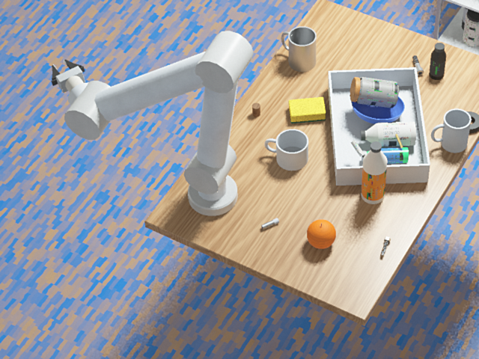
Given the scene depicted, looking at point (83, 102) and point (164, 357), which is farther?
point (164, 357)

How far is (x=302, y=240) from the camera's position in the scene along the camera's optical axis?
3.63 metres

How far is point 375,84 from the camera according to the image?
3.82m

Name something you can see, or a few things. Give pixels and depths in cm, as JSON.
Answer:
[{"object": "mug", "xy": [290, 149], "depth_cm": 383.4}, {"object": "sponge", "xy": [307, 110], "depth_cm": 388.8}]

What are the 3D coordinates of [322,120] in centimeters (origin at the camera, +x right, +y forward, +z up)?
(24.6, 390.3, 17.3)

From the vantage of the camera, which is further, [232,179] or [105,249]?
[105,249]

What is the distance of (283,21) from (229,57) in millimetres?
2140

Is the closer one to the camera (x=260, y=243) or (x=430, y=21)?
(x=260, y=243)

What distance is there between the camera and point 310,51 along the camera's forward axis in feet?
13.06

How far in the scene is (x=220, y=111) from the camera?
337.1 cm

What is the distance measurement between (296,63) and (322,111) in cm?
21.7

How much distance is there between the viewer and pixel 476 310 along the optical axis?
173.45 inches

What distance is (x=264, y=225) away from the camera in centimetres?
364.6

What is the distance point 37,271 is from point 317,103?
126.9 cm

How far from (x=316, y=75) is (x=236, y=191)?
20.97 inches

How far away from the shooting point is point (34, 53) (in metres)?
5.26

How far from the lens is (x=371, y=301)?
3.49 meters

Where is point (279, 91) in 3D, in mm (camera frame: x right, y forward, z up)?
(121, 3988, 265)
